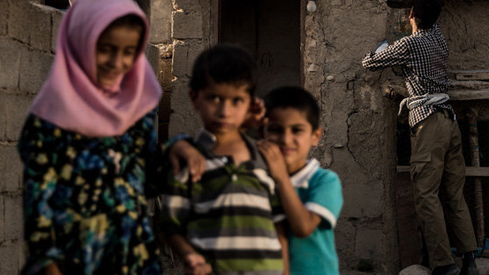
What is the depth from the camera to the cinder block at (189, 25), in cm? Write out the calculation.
Opposite edges: (172, 24), (203, 24)
Actual size across the line of sight ~ 26.8 cm
Size in pixels = 203 - 172 = 31 px
Focal length ~ 730 px
Distance from the camera = focal length * actual size / size in pixels = 730 * 26.8 / 31 = 631.1 cm
